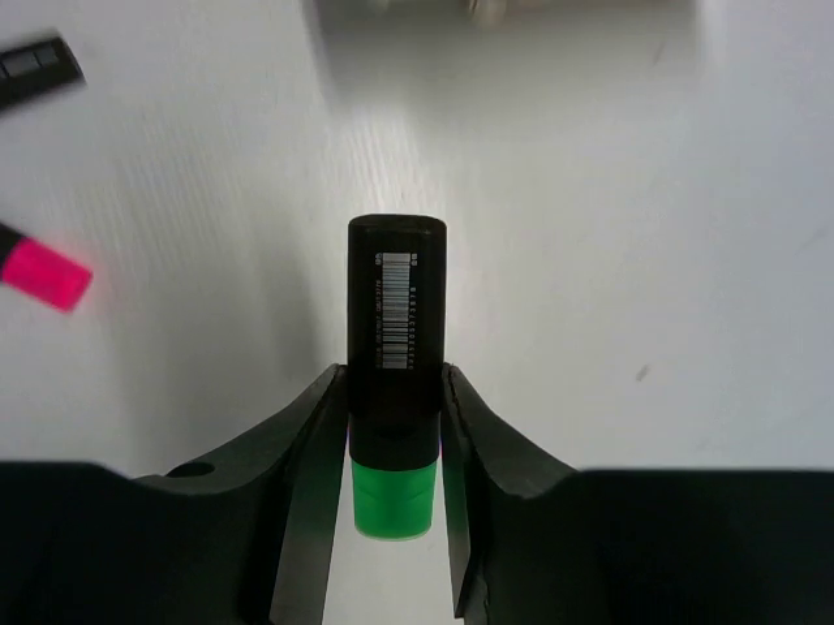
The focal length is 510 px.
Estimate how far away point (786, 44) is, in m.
0.349
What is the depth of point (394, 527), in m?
0.159
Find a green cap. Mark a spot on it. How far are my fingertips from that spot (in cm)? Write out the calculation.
Where the fingertips would meet: at (395, 377), depth ≈ 14.9 cm
Green cap: at (392, 500), depth ≈ 15.3 cm
Forward = object depth − fingertip depth = 15.3 − 14.9 = 0.4 cm
Right of the fingertips ≈ -0.1 cm
Down from the fingertips ≈ 3.8 cm
Straight-line distance = √(forward² + right² + down²) = √(0.4² + (-0.1)² + 3.8²) = 3.8 cm
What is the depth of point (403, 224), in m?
0.122
